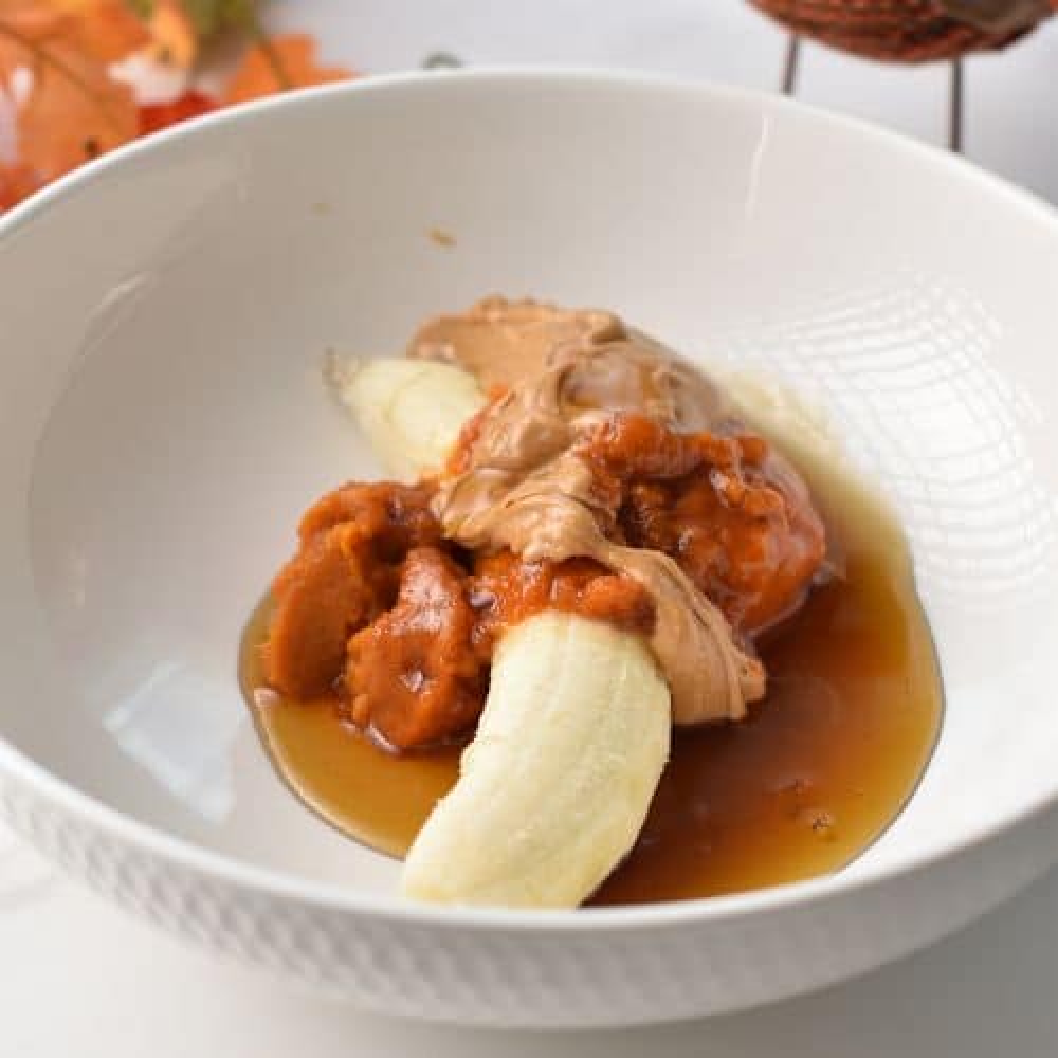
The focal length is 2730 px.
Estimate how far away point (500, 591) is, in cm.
52.5
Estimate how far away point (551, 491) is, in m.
0.525
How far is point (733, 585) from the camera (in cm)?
53.9
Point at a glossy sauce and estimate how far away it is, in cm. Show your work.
Pixel: (712, 773)
Edge pixels: (305, 798), (940, 703)
Apparent size = sqrt((940 - 305)^2 + (798 - 703)^2) = 642 px
True size ≈ 12.3 cm
Depth = focal length * true size / apparent size = 2730 * 12.3 / 642 = 52.3 cm
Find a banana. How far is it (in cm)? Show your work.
Pixel: (536, 703)
Edge pixels: (413, 360), (578, 902)
Apparent size = sqrt((578 - 413)^2 + (902 - 360)^2) = 567 px
True size ≈ 10.2 cm
Depth = focal length * true size / apparent size = 2730 * 10.2 / 567 = 49.1 cm
